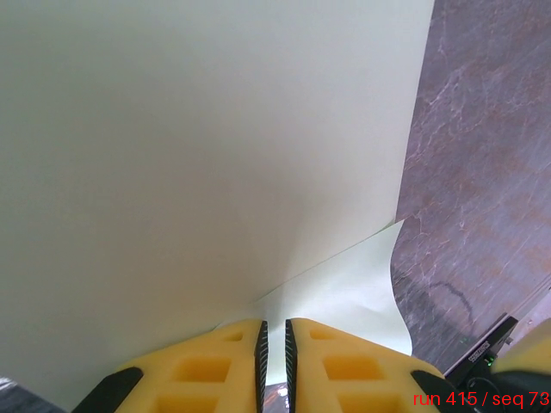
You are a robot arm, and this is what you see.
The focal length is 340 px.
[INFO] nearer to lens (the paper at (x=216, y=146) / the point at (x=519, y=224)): the paper at (x=216, y=146)
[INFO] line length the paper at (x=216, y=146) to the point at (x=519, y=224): 10 in
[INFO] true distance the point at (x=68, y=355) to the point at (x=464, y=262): 8 in
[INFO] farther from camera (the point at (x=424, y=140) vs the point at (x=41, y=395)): the point at (x=424, y=140)
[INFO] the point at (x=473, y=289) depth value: 9 in
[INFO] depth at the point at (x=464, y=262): 7 in
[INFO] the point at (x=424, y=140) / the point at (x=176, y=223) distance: 3 in
